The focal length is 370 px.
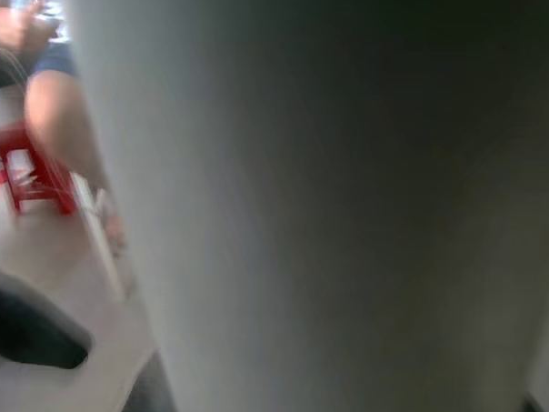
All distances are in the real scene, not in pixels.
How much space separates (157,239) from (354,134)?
25 millimetres

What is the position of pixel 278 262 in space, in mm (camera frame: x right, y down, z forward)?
(0, 6, 40)

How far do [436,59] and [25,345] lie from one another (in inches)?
6.42

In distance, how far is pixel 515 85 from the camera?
34 mm

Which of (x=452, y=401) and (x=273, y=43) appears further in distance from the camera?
(x=452, y=401)

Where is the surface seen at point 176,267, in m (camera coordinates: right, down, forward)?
(-0.011, 0.007, 0.043)

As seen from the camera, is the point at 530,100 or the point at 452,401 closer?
the point at 530,100

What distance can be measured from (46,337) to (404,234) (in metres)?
0.143

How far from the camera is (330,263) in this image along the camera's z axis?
0.040 m

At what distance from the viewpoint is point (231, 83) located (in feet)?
0.115

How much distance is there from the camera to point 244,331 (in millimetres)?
43

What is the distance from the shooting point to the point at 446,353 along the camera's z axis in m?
0.048

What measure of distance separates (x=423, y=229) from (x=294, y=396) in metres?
0.035

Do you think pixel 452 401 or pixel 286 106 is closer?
pixel 286 106

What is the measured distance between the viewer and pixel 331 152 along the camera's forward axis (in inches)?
1.41

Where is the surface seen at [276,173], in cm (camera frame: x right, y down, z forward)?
(0.0, -0.3, 3.7)

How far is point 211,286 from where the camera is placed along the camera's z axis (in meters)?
0.042

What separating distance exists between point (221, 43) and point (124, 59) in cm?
1.2

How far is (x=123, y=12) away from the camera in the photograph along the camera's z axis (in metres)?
0.038

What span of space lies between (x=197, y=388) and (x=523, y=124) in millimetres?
55

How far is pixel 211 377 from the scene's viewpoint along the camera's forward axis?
5.5 centimetres
